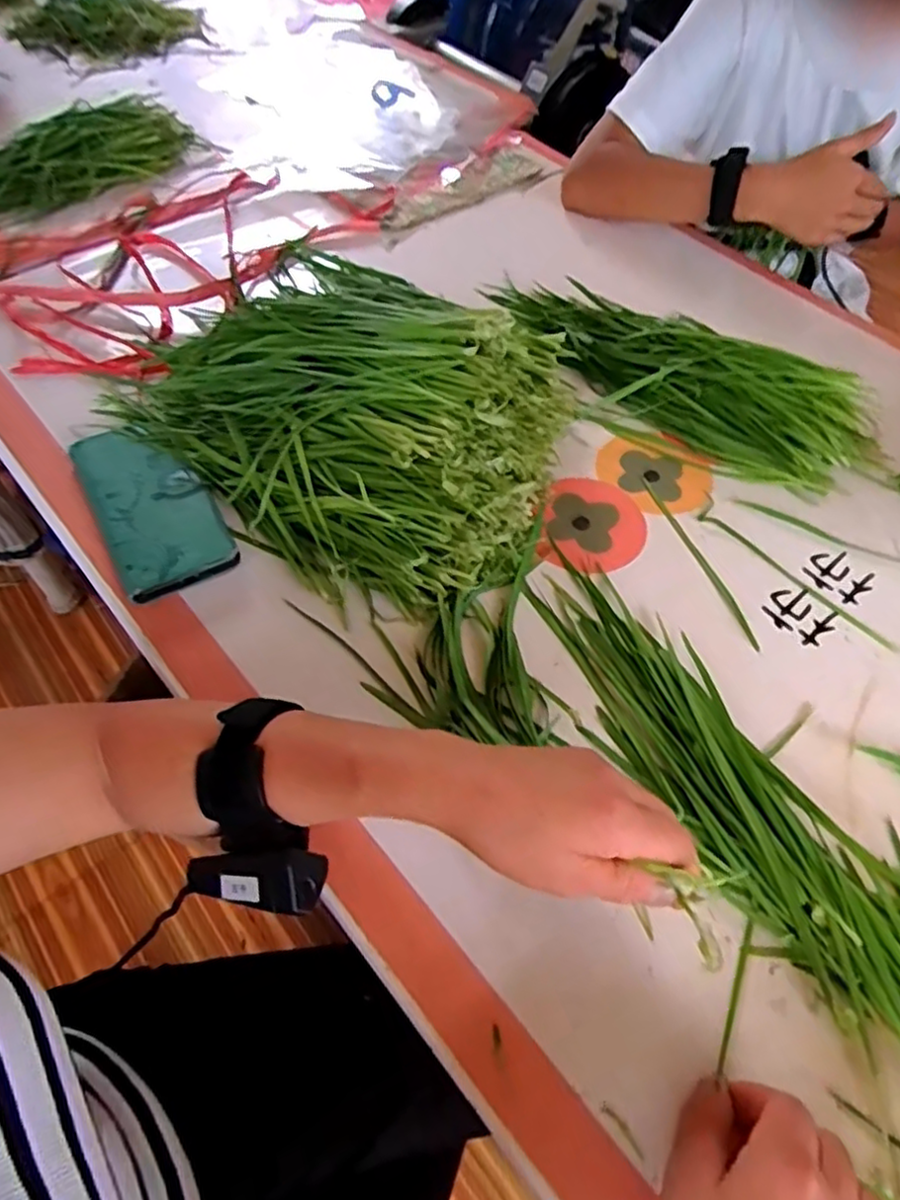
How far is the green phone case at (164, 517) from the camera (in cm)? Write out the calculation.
Opposite edges: (108, 431), (174, 592)
Actual size ≈ 12.8 cm
Size in pixels = √((174 − 108)² + (592 − 431)²) = 174 px
Focal length ≈ 670 px
Depth = focal length × actual size / size in pixels = 670 × 12.8 / 174 = 49.3 cm
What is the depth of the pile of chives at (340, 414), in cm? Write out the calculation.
Opposite edges: (218, 319), (515, 574)
Actual size ≈ 30.1 cm
Size in pixels = √((515 − 218)² + (574 − 319)²) = 391 px
Depth = focal length × actual size / size in pixels = 670 × 30.1 / 391 = 51.6 cm
